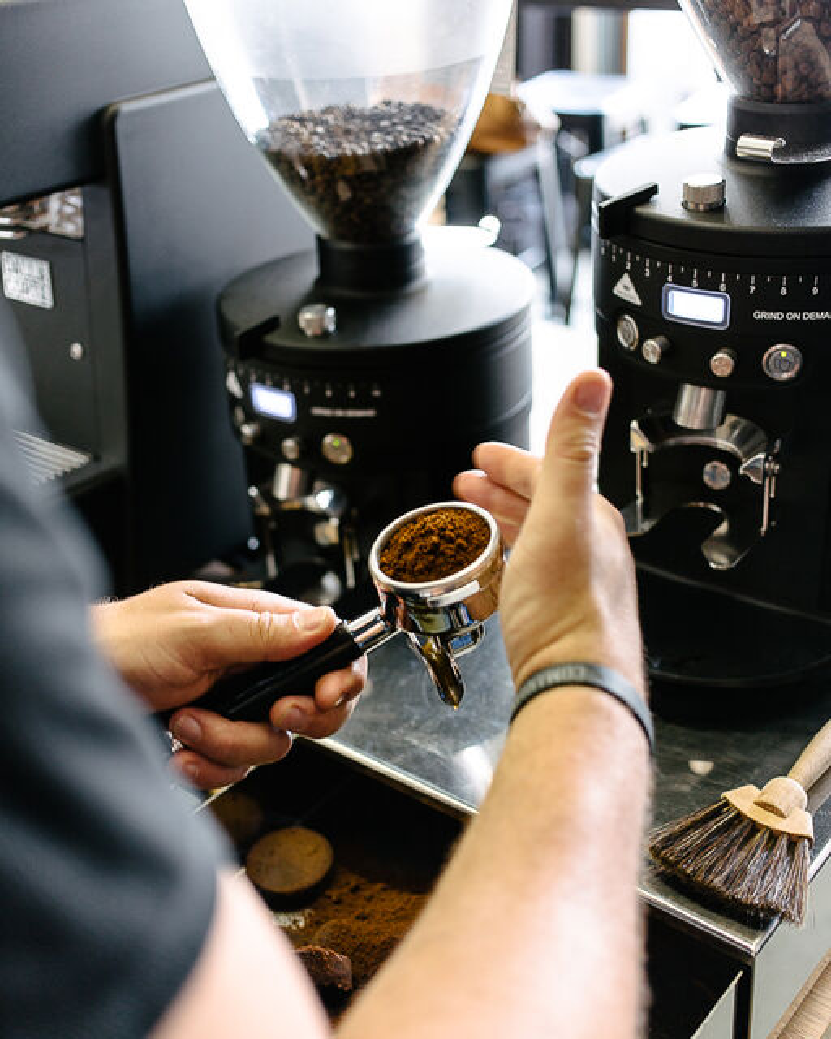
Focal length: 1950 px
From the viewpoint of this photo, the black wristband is 89cm away.
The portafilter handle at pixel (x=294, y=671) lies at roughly 105cm from the camera.
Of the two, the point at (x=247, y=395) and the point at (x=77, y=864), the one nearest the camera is the point at (x=77, y=864).
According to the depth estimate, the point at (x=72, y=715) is 70cm from the camera.
